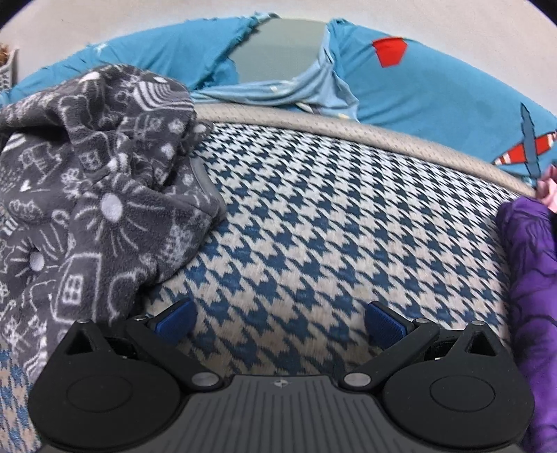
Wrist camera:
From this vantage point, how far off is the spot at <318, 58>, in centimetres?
I'd estimate 29.8cm.
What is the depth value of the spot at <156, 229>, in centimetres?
The depth is 14.5cm.
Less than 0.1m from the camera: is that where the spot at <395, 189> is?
nope
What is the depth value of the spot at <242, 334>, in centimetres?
About 15.2cm.
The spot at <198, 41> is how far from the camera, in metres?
Estimated at 0.308m.
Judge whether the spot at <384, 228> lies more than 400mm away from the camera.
nope
